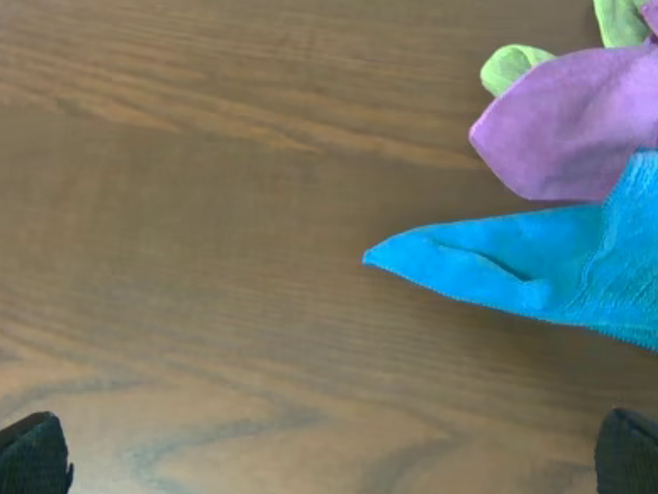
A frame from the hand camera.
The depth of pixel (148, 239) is 36.8cm.
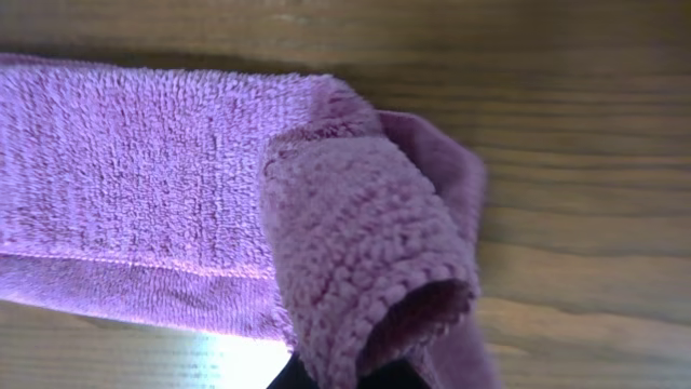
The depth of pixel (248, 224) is 14.1cm.
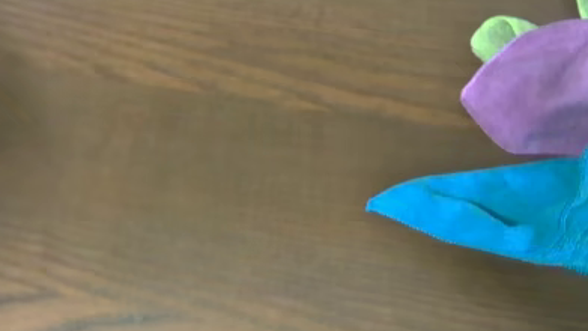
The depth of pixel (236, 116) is 40.2cm.
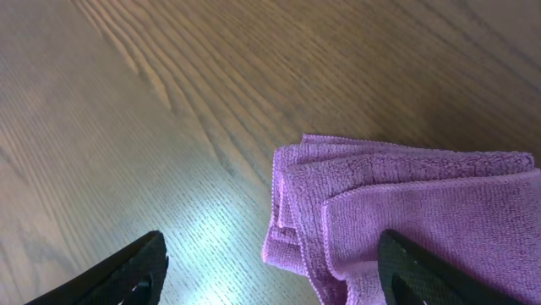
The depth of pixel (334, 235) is 16.7cm.
